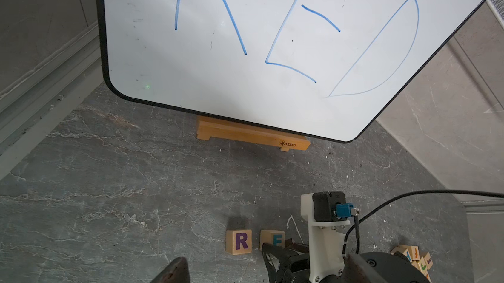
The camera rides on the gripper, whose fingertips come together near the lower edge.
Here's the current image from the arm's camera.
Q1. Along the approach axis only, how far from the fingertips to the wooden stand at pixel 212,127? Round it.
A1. 20 cm more.

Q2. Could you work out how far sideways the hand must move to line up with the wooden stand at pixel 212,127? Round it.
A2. Close to 7 cm to the left.

